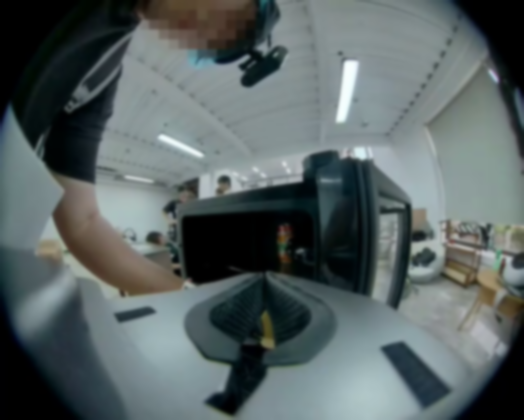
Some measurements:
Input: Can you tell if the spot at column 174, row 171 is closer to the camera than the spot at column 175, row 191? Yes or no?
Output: yes
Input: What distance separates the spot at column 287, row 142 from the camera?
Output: Its depth is about 10.7 ft.
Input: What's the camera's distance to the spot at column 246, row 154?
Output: It's 11.5 ft away.
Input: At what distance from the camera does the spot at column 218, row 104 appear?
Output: Looks like 6.1 ft.
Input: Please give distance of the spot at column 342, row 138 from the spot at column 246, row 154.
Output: It's about 9.2 ft.
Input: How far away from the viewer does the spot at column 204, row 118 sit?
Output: 6.6 ft from the camera.
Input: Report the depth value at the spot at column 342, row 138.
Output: Approximately 9.1 ft.
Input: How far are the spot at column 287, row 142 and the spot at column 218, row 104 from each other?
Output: Approximately 6.9 ft.
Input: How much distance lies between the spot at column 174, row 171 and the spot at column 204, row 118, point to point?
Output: Around 11.1 ft, point to point.
